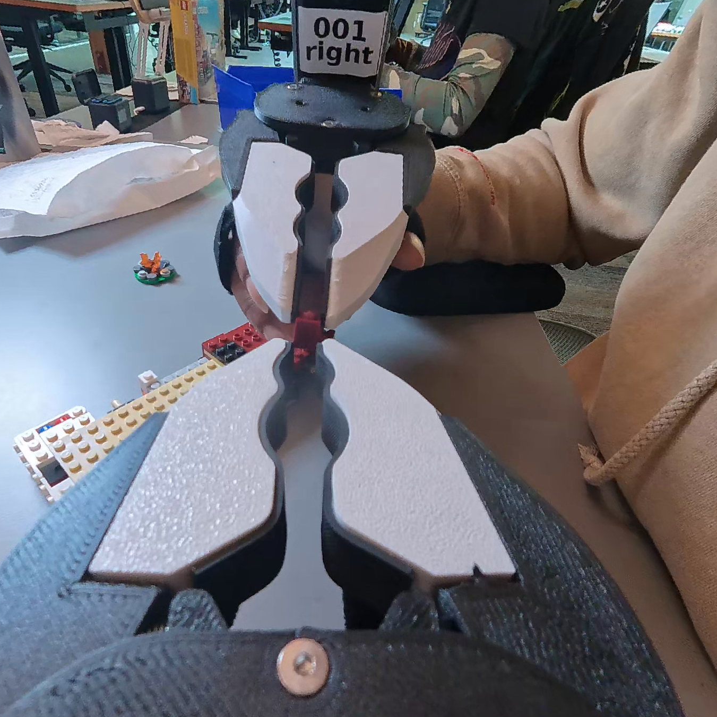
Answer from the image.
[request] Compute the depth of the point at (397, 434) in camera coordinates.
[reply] 91 mm
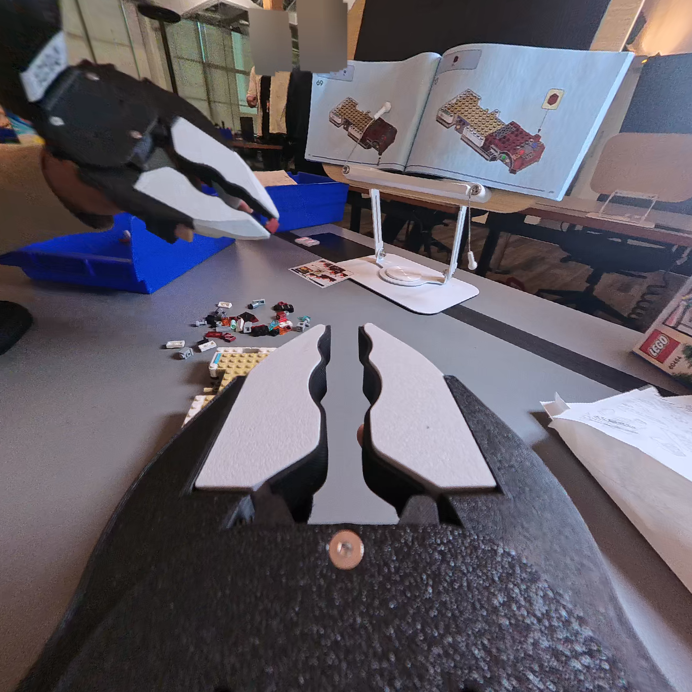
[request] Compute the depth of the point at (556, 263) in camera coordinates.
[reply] 3193 mm
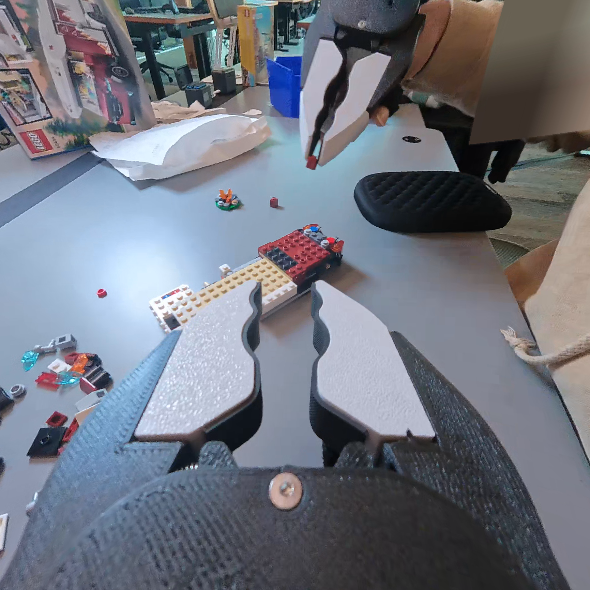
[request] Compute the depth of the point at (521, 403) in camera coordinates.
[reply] 194 mm
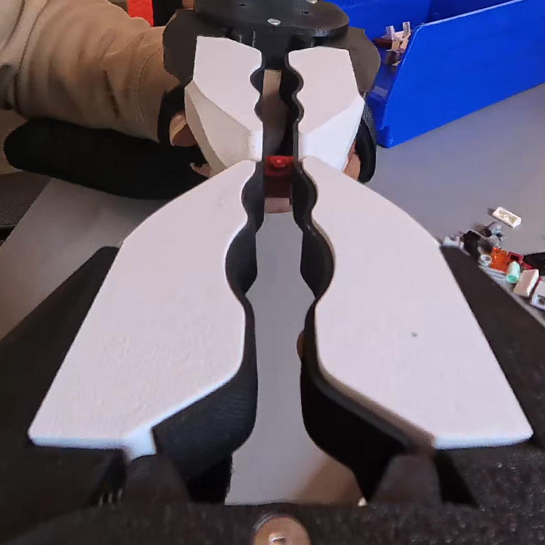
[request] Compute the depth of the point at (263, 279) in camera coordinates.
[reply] 290 mm
